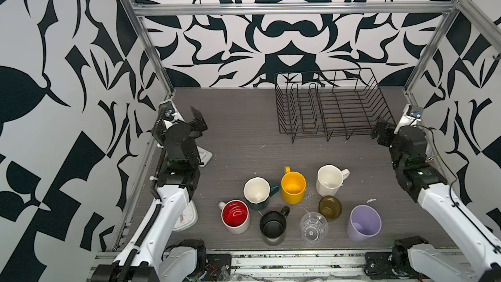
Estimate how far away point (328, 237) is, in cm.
74.2
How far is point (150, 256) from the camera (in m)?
0.425
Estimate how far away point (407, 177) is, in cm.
59.1
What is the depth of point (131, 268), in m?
0.415
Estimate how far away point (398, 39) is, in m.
1.083
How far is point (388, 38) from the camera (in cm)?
108.1
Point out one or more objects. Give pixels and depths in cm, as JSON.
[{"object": "olive glass cup", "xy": [330, 207], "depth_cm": 85.9}, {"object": "clear glass cup", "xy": [314, 226], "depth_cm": 83.0}, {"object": "lilac plastic cup", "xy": [362, 225], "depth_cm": 82.9}, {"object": "yellow mug", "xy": [293, 185], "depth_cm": 90.2}, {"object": "black mug", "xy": [273, 224], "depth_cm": 82.7}, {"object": "cream white mug", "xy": [330, 178], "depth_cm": 88.8}]
